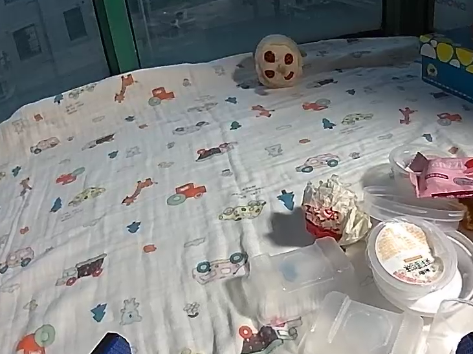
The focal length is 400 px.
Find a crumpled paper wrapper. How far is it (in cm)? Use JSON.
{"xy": [332, 208], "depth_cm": 32.9}
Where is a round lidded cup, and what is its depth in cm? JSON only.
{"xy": [413, 260], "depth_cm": 28.6}
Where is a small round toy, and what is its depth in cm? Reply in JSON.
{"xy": [279, 60], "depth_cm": 59.4}
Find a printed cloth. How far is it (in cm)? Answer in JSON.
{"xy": [136, 237], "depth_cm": 38.8}
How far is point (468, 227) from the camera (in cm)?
35.4
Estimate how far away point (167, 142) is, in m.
0.531
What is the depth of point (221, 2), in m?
0.639
